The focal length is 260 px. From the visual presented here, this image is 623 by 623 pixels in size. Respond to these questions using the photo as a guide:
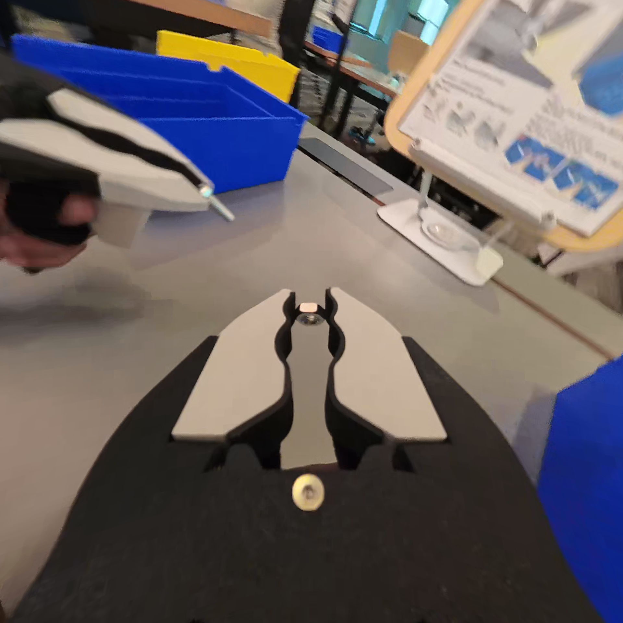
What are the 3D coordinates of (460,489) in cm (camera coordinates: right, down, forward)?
(3.0, 3.6, 5.3)

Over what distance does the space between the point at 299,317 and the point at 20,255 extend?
0.203 m

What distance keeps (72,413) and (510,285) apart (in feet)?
1.943

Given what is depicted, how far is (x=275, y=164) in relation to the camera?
0.429 m

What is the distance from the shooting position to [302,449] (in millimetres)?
203

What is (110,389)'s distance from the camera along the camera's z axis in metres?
0.193

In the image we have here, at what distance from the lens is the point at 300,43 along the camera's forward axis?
1214 millimetres

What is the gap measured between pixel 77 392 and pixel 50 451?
0.124 ft

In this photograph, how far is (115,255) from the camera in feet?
0.886

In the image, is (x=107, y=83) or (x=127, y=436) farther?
(x=107, y=83)

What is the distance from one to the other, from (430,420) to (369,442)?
0.055ft

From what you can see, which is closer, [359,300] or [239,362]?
[239,362]

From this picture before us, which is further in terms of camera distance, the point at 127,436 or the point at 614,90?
the point at 614,90

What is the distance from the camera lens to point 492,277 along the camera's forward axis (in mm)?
457

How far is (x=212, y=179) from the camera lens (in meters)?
0.362

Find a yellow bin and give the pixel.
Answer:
(243, 62)

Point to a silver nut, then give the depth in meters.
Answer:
[309,317], 0.125 meters

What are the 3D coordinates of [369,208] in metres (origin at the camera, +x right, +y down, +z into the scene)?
(0.111, -0.197, 0.500)

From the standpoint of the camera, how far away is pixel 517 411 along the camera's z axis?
0.283 m
